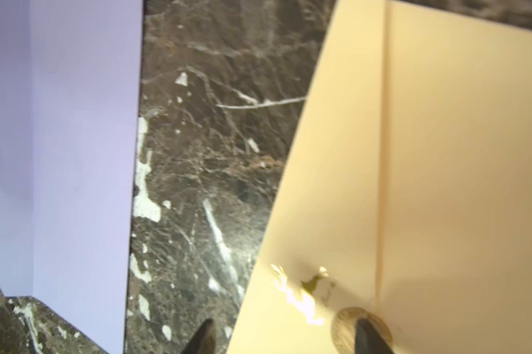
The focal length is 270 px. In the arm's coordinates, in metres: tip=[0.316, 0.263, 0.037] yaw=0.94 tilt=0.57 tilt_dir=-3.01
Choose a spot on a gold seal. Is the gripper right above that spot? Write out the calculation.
Gold seal: pixel (343, 331)
Where the gripper would land: (305, 305)
Gap right in the picture ≈ 0.015 m
Gap up in the picture ≈ -0.007 m
Picture right, in the arm's axes = (cos(yaw), sin(yaw)) = (cos(0.94), sin(0.94)) = (0.590, 0.808)
Picture up, in the arm's axes = (-sin(yaw), cos(yaw)) = (-0.808, 0.590)
Move = gap right × picture right + gap up × picture up = 0.015 × (0.590, 0.808) + (-0.007) × (-0.808, 0.590) = (0.015, 0.008) m
New position = tip + move = (0.316, 0.263) + (0.015, 0.008) = (0.331, 0.271) m
Length of the move = √(0.015² + 0.008²) = 0.017 m
Lined up (within 0.02 m)? 0.017 < 0.02, so yes
